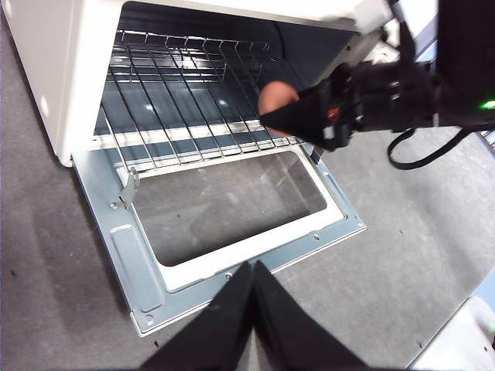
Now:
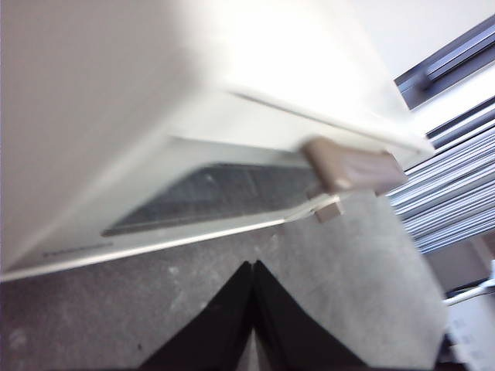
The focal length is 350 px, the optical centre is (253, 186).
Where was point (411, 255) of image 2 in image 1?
[483, 162]
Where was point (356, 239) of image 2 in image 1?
[402, 149]
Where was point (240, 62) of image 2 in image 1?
out of view
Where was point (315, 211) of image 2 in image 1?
hidden
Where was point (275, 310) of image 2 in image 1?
on the gripper
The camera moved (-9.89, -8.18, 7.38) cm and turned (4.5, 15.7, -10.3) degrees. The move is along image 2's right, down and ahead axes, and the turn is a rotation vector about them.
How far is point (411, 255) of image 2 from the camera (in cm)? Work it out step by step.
In image 1: (483, 162)
Lens distortion: small
With the camera's turn undone = (483, 162) rotated by (-4.5, -15.7, 10.3) degrees = (363, 219)
Disparity in x = 363 - 411 = -48 px
Pixels from centre = 363 - 253 = 110 px
Depth = (focal length × move right - pixels from centre × move ahead) / disparity = (350 × (-9.89) - 110 × 7.38) / (-48) = (-3461.5 - 811.8) / (-48) = -4273.3 / (-48) = 89.0 cm
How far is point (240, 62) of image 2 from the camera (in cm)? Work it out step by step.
In image 1: out of view, so can't triangulate
Estimated depth ≈ 9.8 cm
